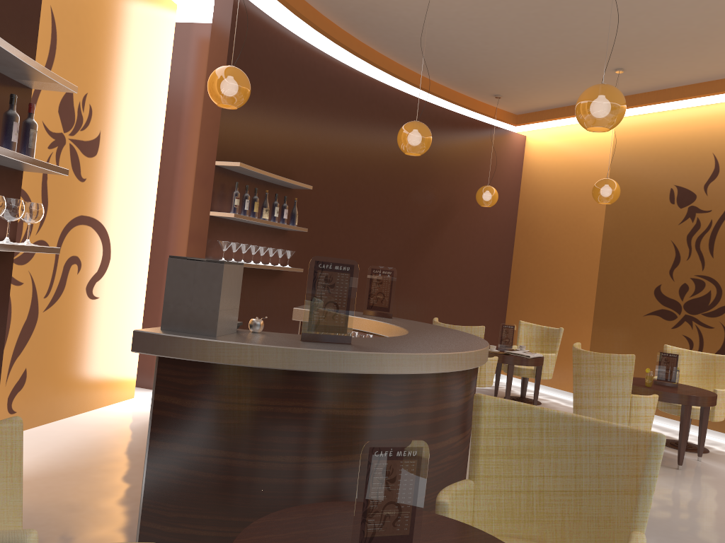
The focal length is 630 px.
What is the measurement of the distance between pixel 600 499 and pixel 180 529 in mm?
1766

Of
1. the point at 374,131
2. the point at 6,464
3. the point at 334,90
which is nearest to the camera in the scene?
the point at 6,464

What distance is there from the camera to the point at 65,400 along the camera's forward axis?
508cm

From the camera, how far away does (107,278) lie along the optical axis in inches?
214

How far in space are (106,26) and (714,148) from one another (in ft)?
21.7

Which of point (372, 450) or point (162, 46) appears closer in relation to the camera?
point (372, 450)

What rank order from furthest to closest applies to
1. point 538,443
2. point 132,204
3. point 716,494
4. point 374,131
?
point 374,131 → point 132,204 → point 716,494 → point 538,443

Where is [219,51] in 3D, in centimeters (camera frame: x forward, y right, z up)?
(555, -127, 195)

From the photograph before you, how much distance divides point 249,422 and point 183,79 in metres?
4.73

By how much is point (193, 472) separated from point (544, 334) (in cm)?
646

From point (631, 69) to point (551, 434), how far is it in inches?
224

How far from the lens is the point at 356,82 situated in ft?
24.3

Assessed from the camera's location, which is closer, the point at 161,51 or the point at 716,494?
the point at 716,494

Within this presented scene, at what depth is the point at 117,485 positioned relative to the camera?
382 cm

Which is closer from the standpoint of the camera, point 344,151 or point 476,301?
point 344,151

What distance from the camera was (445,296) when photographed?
8899 millimetres

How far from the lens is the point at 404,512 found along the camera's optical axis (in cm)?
175

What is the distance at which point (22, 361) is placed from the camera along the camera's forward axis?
15.0 ft

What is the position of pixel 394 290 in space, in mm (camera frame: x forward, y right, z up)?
(5104, 256, -158)

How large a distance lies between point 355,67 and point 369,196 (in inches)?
61.3

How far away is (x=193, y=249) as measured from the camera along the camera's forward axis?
556 centimetres

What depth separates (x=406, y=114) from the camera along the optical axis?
8.12m

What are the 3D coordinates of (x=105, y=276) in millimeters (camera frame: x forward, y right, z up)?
(5400, -2213, -40)
